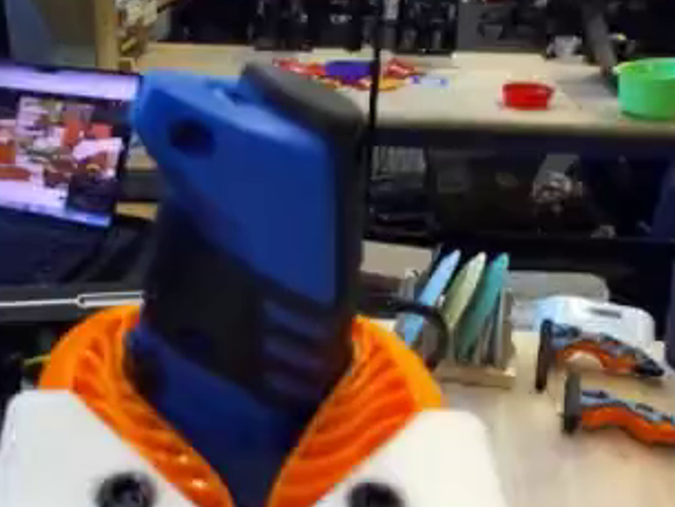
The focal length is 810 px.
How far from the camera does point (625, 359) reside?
847mm

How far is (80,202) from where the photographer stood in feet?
3.43

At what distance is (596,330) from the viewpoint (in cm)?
93.6

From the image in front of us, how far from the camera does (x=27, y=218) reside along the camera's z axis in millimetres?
1091

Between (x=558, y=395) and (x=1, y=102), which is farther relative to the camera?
(x=1, y=102)

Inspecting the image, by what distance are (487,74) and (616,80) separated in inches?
14.90

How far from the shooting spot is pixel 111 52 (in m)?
2.29

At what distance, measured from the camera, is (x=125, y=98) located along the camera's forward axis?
1.04m

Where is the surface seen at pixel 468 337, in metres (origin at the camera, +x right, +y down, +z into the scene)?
(0.127, 0.084, 0.818)

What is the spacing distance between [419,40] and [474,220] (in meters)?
0.83

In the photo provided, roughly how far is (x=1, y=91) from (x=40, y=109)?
3.27 inches

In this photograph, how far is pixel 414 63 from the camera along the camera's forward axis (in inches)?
111.22

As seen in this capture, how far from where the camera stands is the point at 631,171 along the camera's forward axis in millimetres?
2643

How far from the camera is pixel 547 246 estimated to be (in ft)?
7.07

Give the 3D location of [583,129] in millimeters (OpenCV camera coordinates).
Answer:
(612, -312, 2153)

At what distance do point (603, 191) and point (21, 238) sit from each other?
221.0 centimetres

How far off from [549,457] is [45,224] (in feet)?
2.34

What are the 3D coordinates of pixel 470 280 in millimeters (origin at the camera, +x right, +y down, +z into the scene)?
(130, 27, 828)

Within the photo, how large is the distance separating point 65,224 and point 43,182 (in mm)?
72
